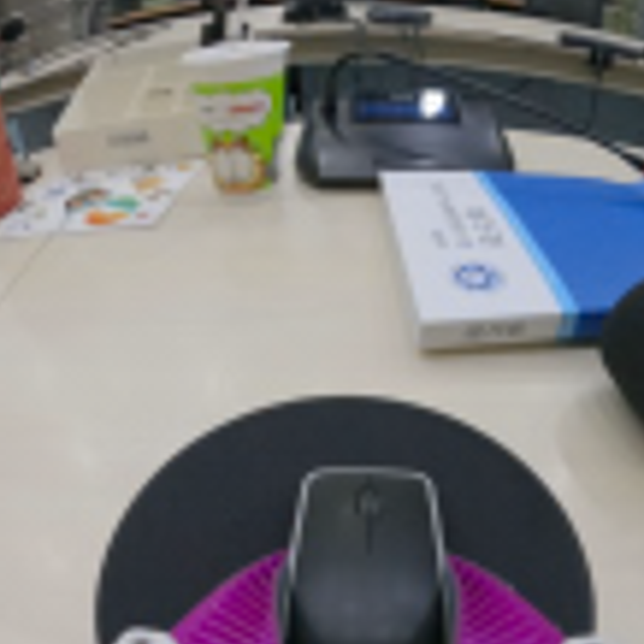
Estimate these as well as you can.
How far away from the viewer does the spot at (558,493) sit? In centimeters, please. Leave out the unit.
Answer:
21.7
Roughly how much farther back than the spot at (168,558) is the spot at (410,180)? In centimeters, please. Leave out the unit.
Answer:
22.4
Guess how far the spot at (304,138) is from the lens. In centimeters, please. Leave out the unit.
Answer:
49.1
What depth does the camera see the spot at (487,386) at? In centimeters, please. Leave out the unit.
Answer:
27.3
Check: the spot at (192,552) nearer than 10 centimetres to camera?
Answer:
No.
